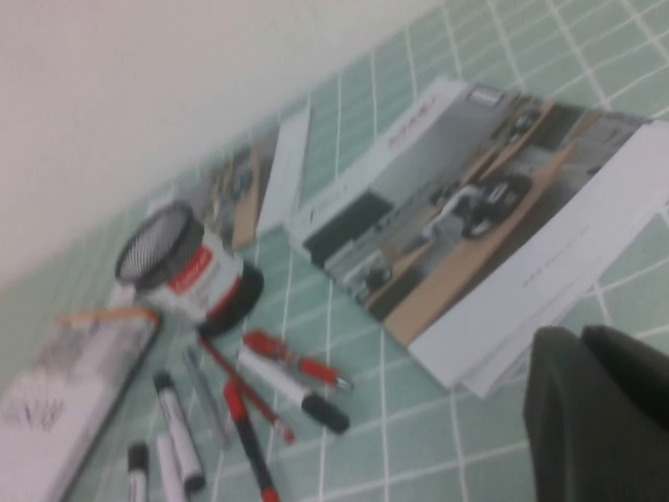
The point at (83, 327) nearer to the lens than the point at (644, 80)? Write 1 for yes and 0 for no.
0
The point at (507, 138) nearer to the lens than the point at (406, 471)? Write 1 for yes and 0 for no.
0
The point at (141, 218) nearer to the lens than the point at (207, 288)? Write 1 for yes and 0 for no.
0
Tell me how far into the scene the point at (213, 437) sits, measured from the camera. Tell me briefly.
I'd say 0.486 m.
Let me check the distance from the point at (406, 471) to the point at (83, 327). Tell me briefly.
Somewhere around 0.413 m.
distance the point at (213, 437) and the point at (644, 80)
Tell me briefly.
Estimated: 0.405 m.
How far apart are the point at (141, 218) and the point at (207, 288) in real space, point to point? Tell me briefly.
I get 0.367 m.
